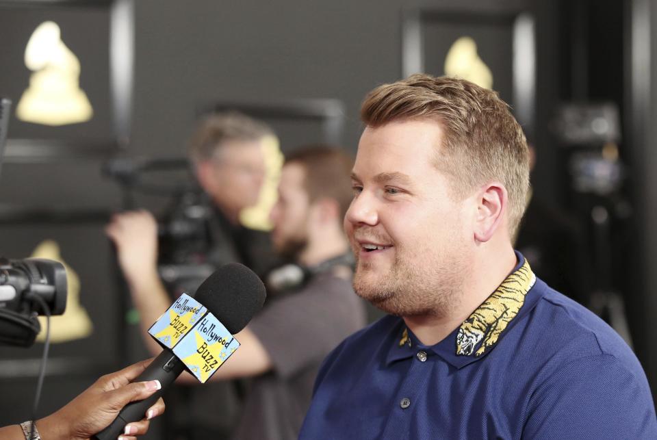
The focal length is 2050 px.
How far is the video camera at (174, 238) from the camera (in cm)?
339.1
